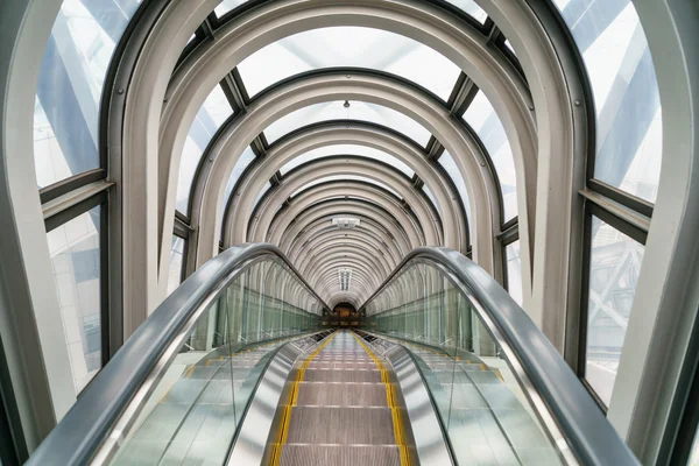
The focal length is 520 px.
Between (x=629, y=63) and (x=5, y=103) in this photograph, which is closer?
(x=5, y=103)

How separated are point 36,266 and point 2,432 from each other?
1229mm

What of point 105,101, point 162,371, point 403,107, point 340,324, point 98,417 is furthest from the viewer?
point 340,324

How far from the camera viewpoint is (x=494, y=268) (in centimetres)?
1074

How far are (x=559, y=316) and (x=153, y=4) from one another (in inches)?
253

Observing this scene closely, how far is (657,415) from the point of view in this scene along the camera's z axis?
367 cm

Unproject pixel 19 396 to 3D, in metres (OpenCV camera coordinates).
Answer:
(-2.44, 1.21, 3.81)

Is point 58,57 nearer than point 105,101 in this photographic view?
Yes

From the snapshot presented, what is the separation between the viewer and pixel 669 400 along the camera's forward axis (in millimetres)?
3578

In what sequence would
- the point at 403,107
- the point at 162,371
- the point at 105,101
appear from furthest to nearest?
the point at 403,107, the point at 105,101, the point at 162,371

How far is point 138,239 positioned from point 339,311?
57.2 meters

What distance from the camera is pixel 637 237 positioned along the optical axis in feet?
16.7

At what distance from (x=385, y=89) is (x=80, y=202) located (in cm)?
739

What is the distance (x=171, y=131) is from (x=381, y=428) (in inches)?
226

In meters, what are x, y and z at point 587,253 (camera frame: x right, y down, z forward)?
(2.92, 0.25, 6.31)

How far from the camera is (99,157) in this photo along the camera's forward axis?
21.1 ft

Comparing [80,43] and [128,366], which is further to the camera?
[80,43]

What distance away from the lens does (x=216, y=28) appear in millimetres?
8180

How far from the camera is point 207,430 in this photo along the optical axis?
2.52m

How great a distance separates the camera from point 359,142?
1450 centimetres

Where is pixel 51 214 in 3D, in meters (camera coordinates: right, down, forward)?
(-2.91, -0.18, 5.04)

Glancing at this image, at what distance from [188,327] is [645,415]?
335 centimetres

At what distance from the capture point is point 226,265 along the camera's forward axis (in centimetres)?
306
